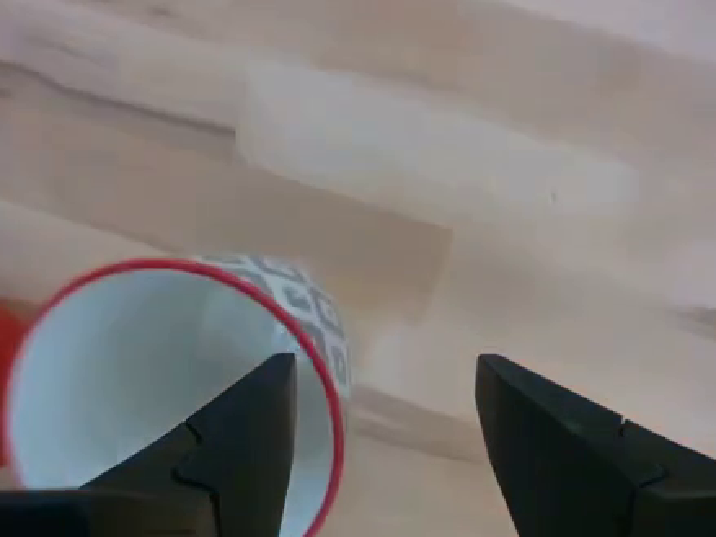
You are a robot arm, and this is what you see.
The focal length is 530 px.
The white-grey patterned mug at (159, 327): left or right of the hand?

left

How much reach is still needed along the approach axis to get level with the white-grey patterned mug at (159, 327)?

3.0 cm

